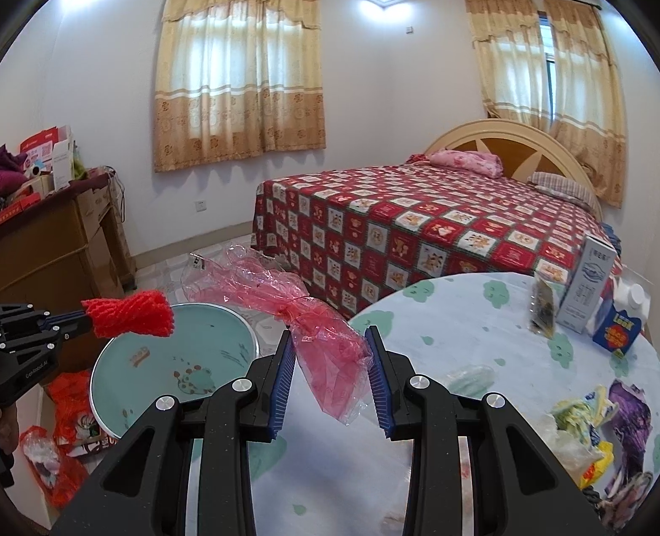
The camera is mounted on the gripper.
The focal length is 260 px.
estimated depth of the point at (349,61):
2.08 metres.
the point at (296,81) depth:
1.86 metres.
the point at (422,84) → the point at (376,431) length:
3.08 metres.
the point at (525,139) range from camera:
1.59 metres.
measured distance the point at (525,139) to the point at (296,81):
2.09 metres.
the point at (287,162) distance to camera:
2.20 metres.
